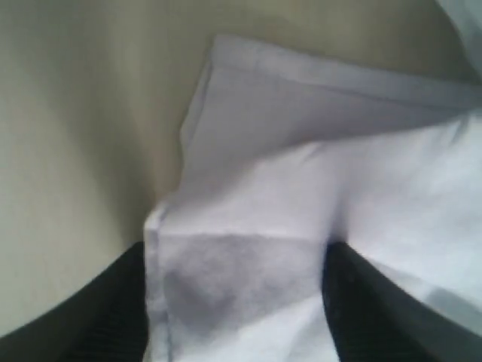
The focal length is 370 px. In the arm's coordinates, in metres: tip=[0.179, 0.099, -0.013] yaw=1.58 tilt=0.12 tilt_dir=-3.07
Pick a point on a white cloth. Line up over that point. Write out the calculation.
White cloth: pixel (235, 243)
Spot straight below the gripper: (238, 264)
Error right in the picture ≈ -0.001 m
Error up in the picture ≈ 0.008 m
Picture right, in the arm's axes = (cos(yaw), sin(yaw)) = (cos(1.58), sin(1.58)) = (-0.009, 1.000)
Picture up, in the arm's axes = (-sin(yaw), cos(yaw)) = (-1.000, -0.009)
Move = error right × picture right + error up × picture up = -0.001 × (-0.009, 1.000) + 0.008 × (-1.000, -0.009) = (-0.008, -0.001) m
New position = tip + move = (0.179, 0.099) + (-0.008, -0.001) = (0.171, 0.098) m
Length of the move = √((-0.008)² + (-0.001)²) = 0.008 m
Lined up to begin with (within 0.02 m)? 0.008 < 0.02, so yes
